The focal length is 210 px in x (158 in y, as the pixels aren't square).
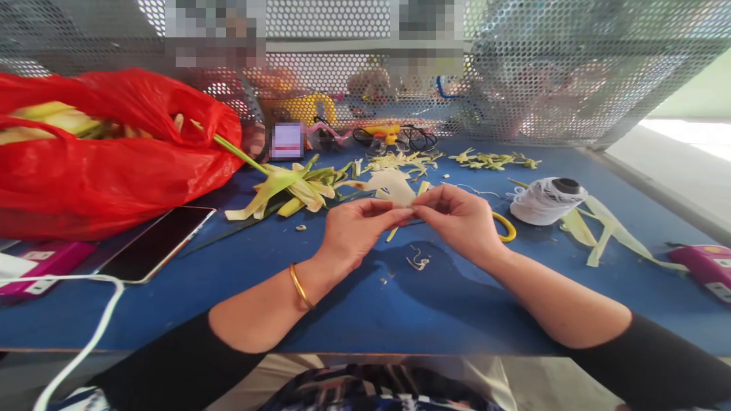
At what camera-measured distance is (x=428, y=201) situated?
0.834 ft

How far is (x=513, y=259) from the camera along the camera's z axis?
0.196 meters

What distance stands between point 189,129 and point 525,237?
0.637 metres

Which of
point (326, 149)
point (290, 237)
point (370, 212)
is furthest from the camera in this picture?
point (326, 149)

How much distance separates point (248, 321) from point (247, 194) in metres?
0.335

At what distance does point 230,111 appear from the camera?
40.9 centimetres

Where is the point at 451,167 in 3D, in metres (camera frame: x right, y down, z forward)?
(0.203, -0.118, 0.481)

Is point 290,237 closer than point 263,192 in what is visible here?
Yes

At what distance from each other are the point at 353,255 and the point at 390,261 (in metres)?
0.107

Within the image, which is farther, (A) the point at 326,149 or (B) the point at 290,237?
(A) the point at 326,149

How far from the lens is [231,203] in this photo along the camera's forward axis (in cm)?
41.7

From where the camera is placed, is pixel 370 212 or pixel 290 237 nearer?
pixel 370 212

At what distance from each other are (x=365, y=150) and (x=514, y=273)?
19.07 inches

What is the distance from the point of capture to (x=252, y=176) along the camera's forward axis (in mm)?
489

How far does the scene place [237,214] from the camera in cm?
36.9

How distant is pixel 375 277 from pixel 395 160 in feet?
1.162

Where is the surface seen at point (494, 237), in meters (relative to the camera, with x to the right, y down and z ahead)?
(0.133, 0.044, 0.203)

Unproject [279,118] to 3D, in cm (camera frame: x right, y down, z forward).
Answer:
(-22.1, -29.7, 56.8)

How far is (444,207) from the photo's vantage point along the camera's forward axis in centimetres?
25.5

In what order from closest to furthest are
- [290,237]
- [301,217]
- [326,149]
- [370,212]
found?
[370,212] → [290,237] → [301,217] → [326,149]

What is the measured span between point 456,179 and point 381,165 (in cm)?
17.2

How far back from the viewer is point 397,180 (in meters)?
0.225

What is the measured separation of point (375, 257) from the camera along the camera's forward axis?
0.975 feet
